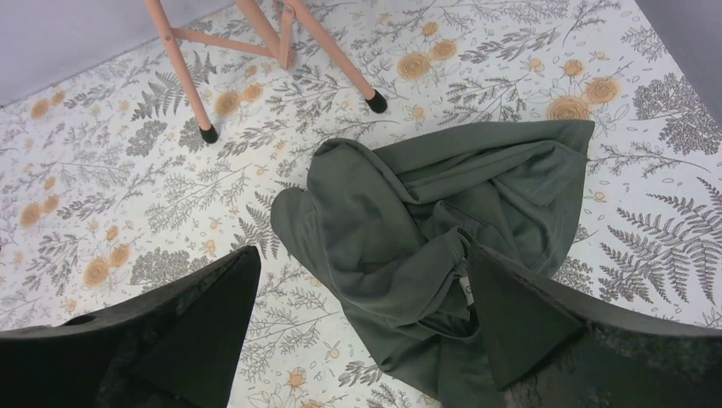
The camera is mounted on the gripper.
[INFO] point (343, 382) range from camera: 36.0 cm
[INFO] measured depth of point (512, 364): 10.5 cm
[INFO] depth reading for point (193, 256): 45.3 cm
